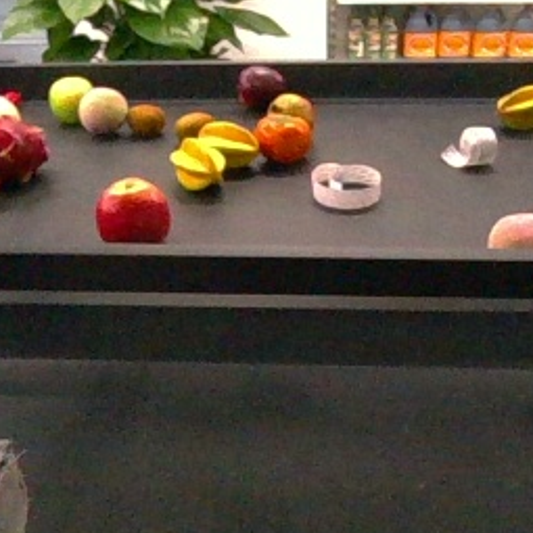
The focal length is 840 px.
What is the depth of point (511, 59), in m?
1.48
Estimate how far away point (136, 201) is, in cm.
103.1
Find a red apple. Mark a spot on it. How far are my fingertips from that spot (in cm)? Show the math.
Where the fingertips would meet: at (343, 463), depth ≈ 10.0 cm
Red apple: at (134, 207), depth ≈ 102.8 cm
Ahead = object depth - fingertip depth = 102.8 - 10.0 = 92.8 cm
Right of the fingertips ≈ -18.4 cm
Down from the fingertips ≈ -10.6 cm
Distance = √(ahead² + right² + down²) = √(92.8² + (-18.4)² + (-10.6)²) = 95.2 cm
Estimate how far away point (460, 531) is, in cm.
65.9
